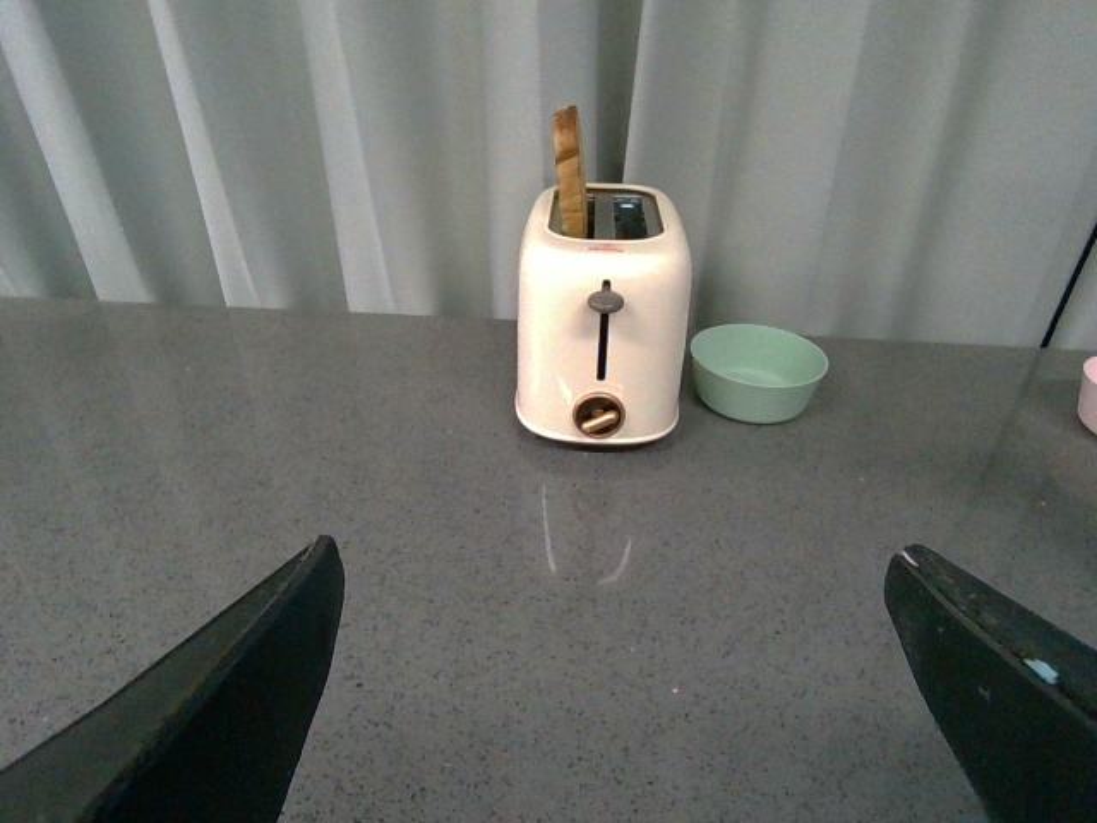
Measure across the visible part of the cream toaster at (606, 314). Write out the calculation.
Actual span ≈ 12.3 cm
Edge pixels: (517, 310), (687, 318)
Span in pixels = √((687 − 517)² + (318 − 310)²) = 170 px
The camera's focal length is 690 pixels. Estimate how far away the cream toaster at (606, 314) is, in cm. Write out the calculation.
Depth = focal length × actual span ÷ span in pixels = 690 × 12.3 ÷ 170 = 49.9 cm
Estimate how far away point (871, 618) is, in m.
0.409
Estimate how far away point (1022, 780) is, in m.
0.075
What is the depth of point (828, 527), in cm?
48.2
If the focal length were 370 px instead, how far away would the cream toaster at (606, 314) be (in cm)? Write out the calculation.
Depth = focal length × actual span ÷ span in pixels = 370 × 12.3 ÷ 170 = 26.8 cm
